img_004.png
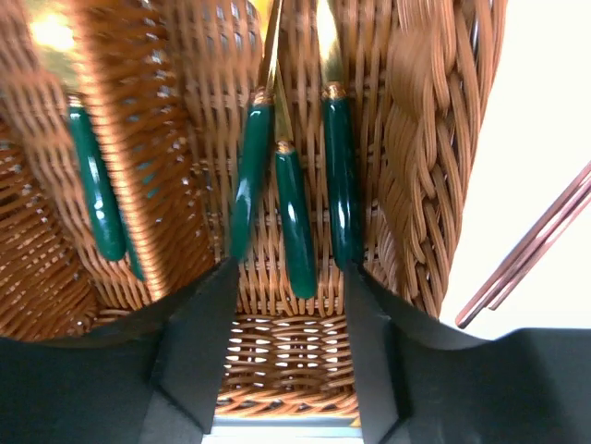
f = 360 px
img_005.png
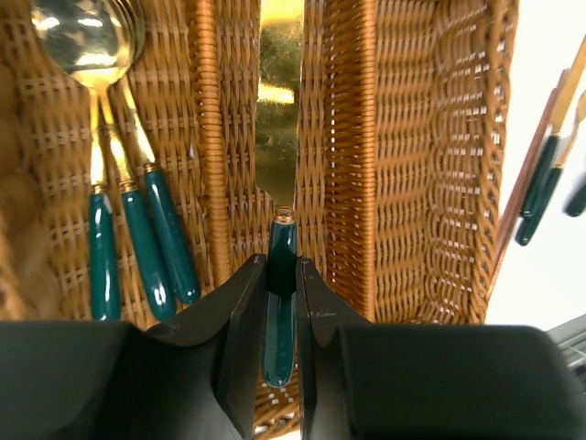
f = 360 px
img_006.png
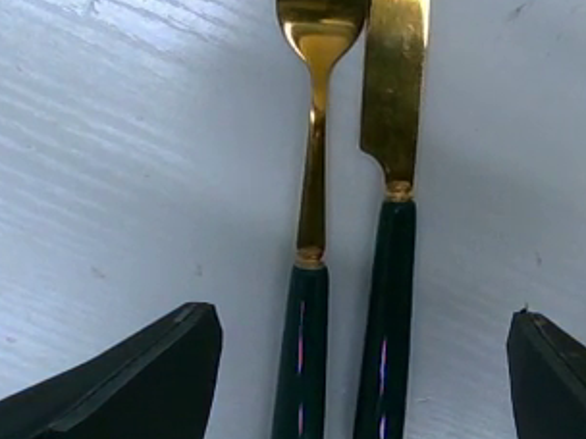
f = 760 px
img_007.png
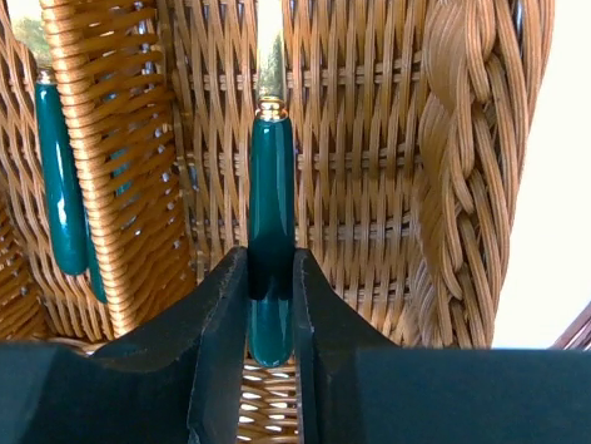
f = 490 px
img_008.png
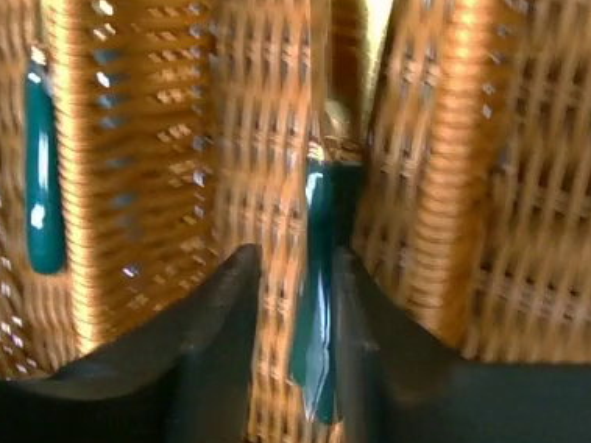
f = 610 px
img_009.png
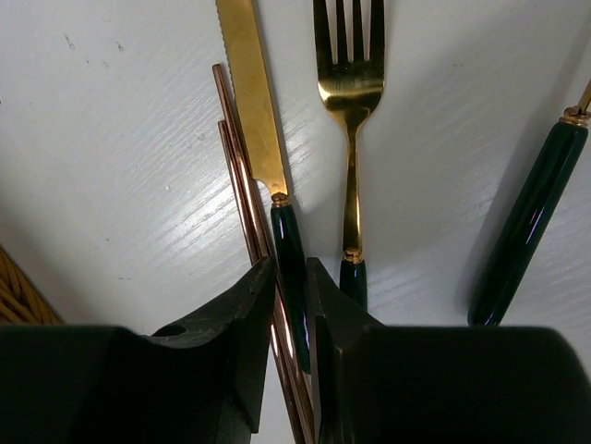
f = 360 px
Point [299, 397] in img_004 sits 6.8in from the camera.
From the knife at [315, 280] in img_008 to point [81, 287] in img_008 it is 2.4in.
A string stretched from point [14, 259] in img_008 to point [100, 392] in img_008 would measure 8.2in.
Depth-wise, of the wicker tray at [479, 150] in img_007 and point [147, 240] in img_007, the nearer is the wicker tray at [479, 150] in img_007.
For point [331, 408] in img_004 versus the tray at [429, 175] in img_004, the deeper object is point [331, 408] in img_004.
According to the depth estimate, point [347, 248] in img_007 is 7.2in from the camera.
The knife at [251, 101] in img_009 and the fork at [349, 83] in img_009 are 1.4in apart.
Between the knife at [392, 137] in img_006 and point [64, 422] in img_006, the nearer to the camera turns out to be point [64, 422] in img_006.
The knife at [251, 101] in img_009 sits 5.3in from the camera.
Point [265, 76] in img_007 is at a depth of 4.6in.
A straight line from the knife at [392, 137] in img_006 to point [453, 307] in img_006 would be 2.1in long.
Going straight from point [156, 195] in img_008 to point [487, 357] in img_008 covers 4.1in.
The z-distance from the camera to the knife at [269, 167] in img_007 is 4.9in.
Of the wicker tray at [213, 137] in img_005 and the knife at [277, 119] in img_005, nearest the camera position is the knife.
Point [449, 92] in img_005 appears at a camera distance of 10.0in.
